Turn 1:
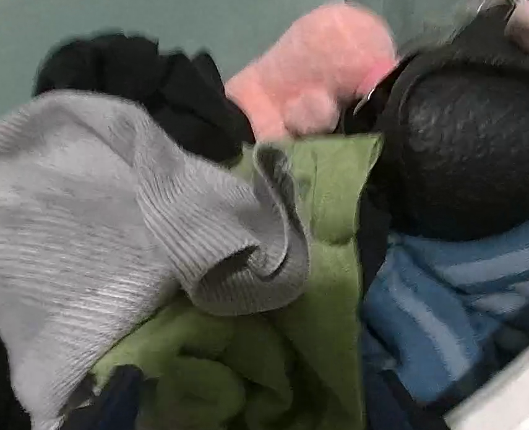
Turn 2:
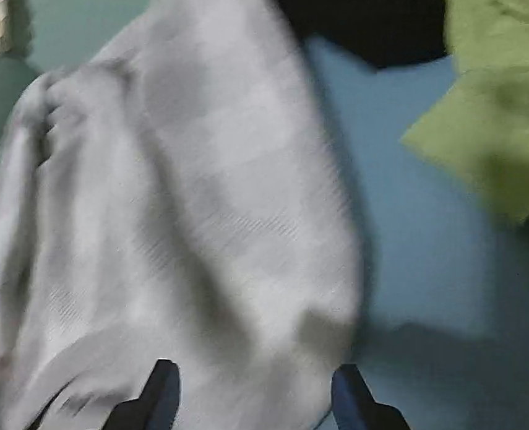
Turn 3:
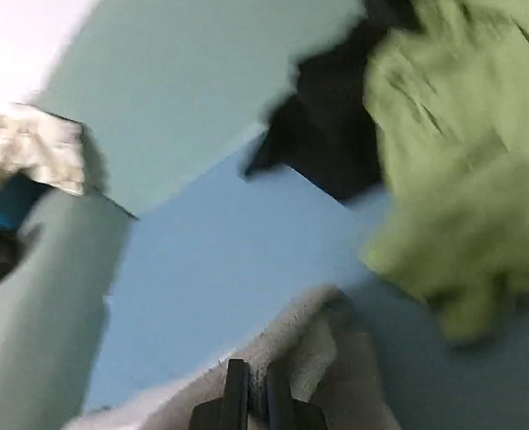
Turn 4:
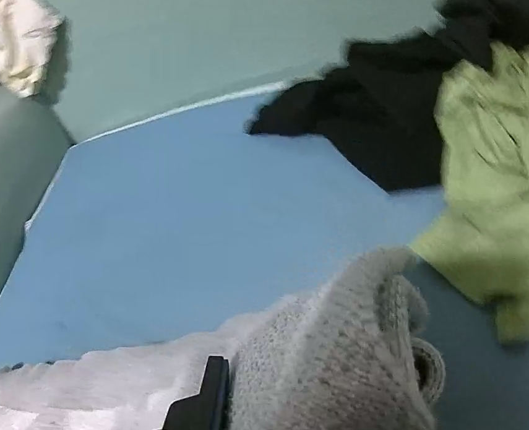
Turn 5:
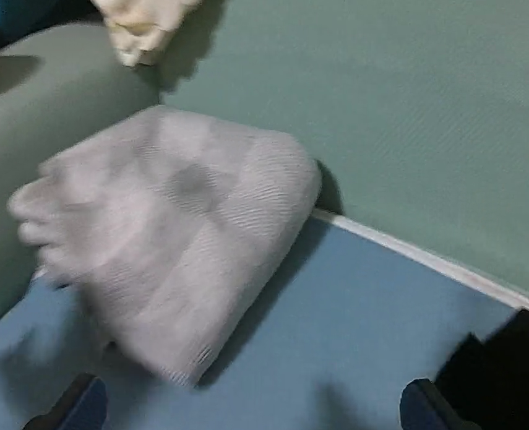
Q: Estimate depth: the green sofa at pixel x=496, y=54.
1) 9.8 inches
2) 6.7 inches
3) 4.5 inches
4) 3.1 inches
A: 1) 9.8 inches
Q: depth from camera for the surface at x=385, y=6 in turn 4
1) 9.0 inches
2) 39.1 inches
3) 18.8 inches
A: 3) 18.8 inches
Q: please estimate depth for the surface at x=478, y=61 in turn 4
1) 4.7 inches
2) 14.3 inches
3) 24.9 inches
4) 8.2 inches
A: 2) 14.3 inches
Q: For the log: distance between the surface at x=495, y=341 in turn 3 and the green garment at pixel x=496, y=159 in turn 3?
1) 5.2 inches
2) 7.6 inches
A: 1) 5.2 inches
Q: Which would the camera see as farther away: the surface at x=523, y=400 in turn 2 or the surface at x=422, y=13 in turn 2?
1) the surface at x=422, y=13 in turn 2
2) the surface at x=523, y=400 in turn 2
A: 1) the surface at x=422, y=13 in turn 2
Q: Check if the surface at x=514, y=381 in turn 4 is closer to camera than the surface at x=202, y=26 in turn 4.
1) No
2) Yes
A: 2) Yes
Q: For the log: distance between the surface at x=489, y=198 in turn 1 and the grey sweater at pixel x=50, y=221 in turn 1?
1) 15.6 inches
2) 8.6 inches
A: 2) 8.6 inches
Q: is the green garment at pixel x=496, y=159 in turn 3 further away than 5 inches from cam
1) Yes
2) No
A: 1) Yes
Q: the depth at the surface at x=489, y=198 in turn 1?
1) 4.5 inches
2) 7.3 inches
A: 2) 7.3 inches
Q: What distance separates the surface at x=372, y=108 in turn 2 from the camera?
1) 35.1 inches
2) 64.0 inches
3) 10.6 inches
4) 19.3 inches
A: 3) 10.6 inches
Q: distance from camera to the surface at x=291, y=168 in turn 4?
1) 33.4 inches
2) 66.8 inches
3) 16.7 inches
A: 3) 16.7 inches
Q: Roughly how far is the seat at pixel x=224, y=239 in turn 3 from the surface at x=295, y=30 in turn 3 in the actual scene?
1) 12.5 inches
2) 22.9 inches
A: 1) 12.5 inches
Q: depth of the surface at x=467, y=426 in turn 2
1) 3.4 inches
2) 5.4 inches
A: 2) 5.4 inches
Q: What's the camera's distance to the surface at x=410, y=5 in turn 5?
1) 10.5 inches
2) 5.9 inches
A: 1) 10.5 inches
